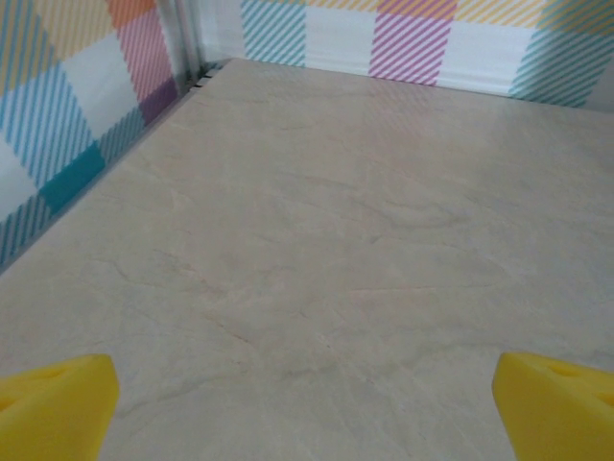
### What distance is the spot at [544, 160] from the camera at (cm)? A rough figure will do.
Maybe 37cm.

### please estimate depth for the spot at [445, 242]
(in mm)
I'd say 298mm.

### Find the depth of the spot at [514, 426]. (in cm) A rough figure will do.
It's 8cm away.

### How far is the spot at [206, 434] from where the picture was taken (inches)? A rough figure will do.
About 8in from the camera.

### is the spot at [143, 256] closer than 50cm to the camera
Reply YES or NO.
YES.

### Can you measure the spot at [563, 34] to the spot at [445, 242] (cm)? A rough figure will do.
approx 30cm

